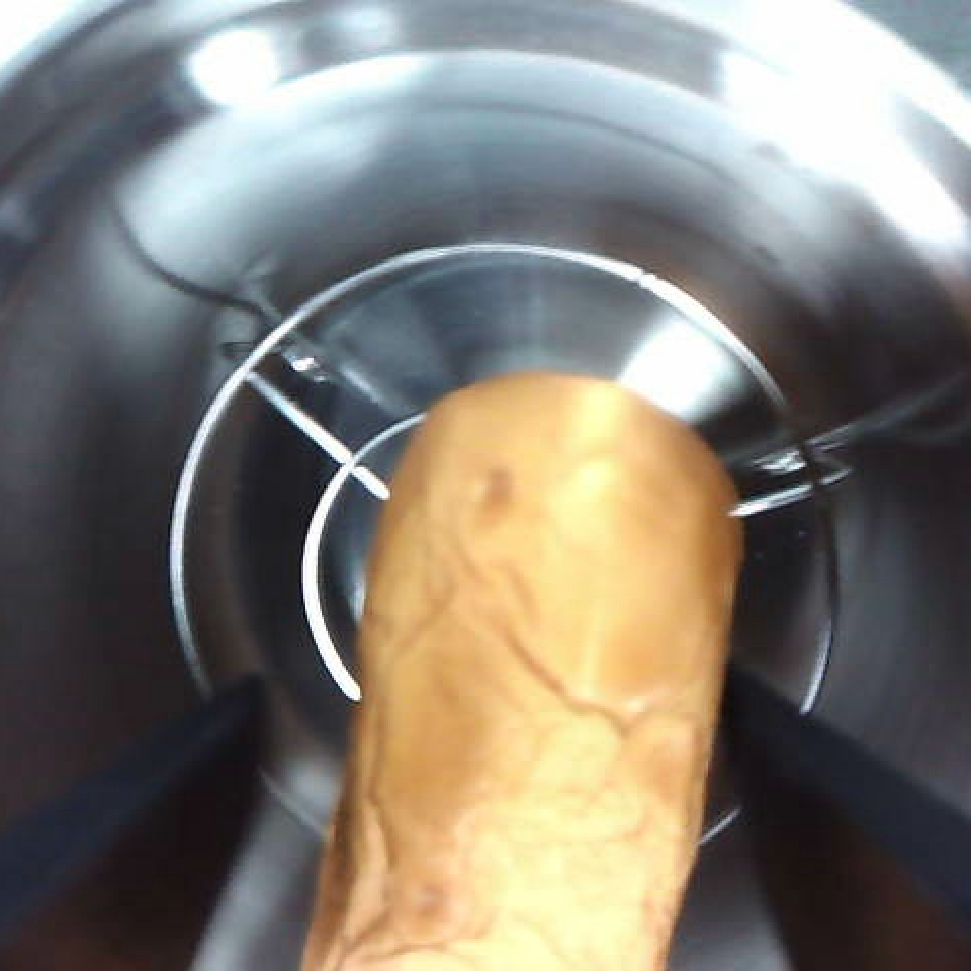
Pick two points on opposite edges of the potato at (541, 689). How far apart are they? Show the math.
True span: about 4.3 cm
Opposite edges: (361, 659), (718, 719)
Span in pixels = sqrt((718 - 361)^2 + (719 - 659)^2) = 362 px
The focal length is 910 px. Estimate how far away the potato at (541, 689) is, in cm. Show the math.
Distance = focal length * true span / span in pixels = 910 * 4.3 / 362 = 10.8 cm
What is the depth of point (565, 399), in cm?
10.6
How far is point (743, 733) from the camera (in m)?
0.110
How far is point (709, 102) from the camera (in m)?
0.113
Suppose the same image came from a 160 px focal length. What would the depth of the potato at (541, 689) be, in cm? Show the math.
Distance = focal length * true span / span in pixels = 160 * 4.3 / 362 = 1.9 cm
